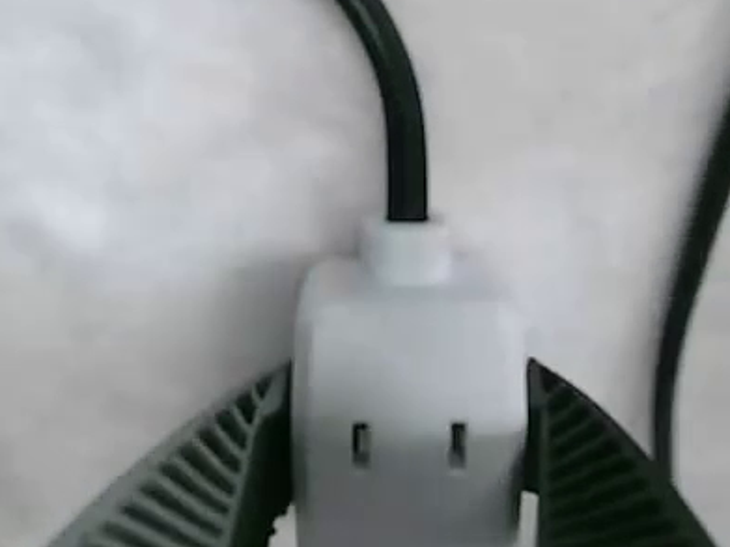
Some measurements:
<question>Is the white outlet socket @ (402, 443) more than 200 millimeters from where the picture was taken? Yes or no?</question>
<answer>No</answer>
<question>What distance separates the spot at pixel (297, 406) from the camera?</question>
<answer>From where the picture was taken, the spot at pixel (297, 406) is about 106 millimeters away.</answer>
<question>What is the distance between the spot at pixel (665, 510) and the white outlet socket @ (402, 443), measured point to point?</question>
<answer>The distance of the spot at pixel (665, 510) from the white outlet socket @ (402, 443) is about 31 millimeters.</answer>
